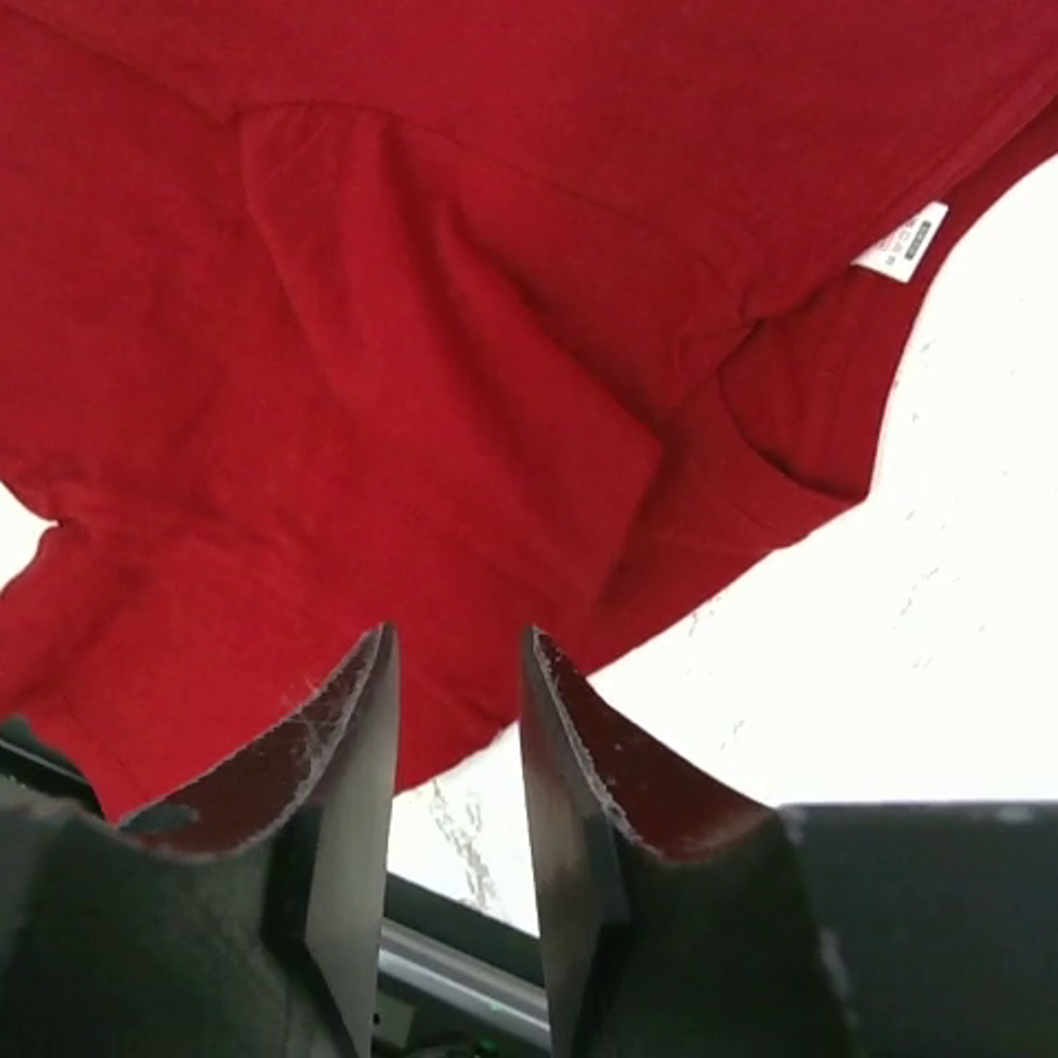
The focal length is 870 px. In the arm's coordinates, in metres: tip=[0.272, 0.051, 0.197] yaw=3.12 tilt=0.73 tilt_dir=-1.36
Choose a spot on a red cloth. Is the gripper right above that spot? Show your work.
Red cloth: at (455, 320)
Going straight down, the gripper lands at: (555, 513)
Offset right in the image: about -0.037 m
Offset up in the image: about 0.070 m
Image right, in the arm's axes = (cos(yaw), sin(yaw)) = (cos(3.12), sin(3.12)) = (-1.000, 0.022)
Image up, in the arm's axes = (-sin(yaw), cos(yaw)) = (-0.022, -1.000)
Move = offset right * image right + offset up * image up = -0.037 * (-1.000, 0.022) + 0.070 * (-0.022, -1.000) = (0.035, -0.071) m
Target = tip + move = (0.272, 0.051) + (0.035, -0.071) = (0.307, -0.020) m
Length of the move = sqrt(0.035^2 + (-0.071)^2) = 0.079 m
Lined up (within 0.02 m)? 0.079 >= 0.02, so no
